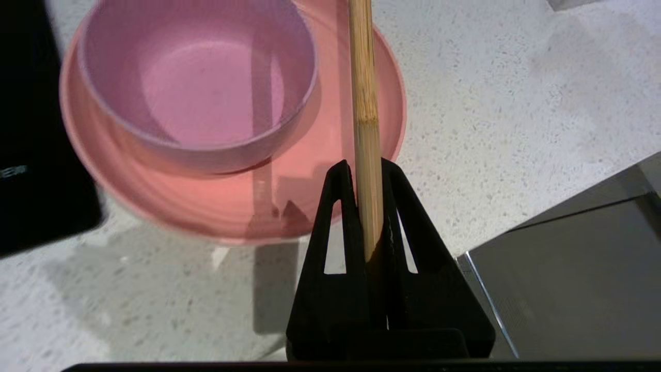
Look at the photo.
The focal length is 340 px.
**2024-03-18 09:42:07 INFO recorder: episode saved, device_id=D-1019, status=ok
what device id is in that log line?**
the device id is D-1019.

**the pink plate located at (206, 212) further than 9 centimeters from cam
Write 1 for yes and 0 for no.**
1

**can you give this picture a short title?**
gripper above a speckled countertop

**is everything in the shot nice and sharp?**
not really, it's a bit soft and grainy, especially toward the lower left.

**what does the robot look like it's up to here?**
it seems to be holding a wooden stick over some dishes, but it's hard to say what comes next.

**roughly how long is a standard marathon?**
about 42.2 km

